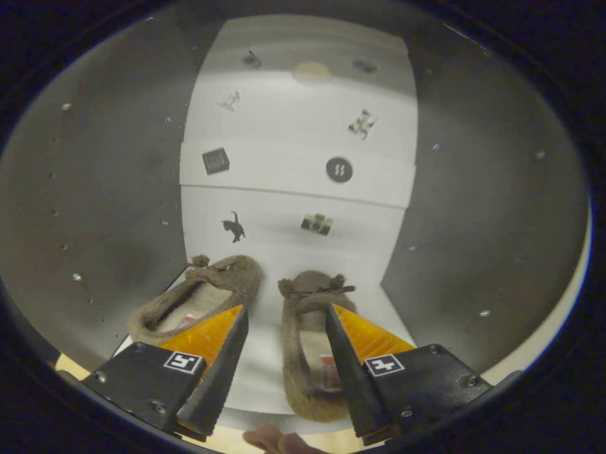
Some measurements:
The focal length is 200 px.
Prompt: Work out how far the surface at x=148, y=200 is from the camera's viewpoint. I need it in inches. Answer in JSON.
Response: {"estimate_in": 7.3}

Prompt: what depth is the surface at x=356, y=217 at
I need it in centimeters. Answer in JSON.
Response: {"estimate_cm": 28.5}

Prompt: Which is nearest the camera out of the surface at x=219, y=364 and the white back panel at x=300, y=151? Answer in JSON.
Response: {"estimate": "surface at x=219, y=364"}

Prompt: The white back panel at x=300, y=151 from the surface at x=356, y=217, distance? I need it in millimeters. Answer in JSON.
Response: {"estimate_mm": 131}

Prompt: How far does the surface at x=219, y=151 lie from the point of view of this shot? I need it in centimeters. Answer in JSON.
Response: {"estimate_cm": 24.3}

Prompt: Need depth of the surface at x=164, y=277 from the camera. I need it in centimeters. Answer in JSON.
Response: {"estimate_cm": 23.1}

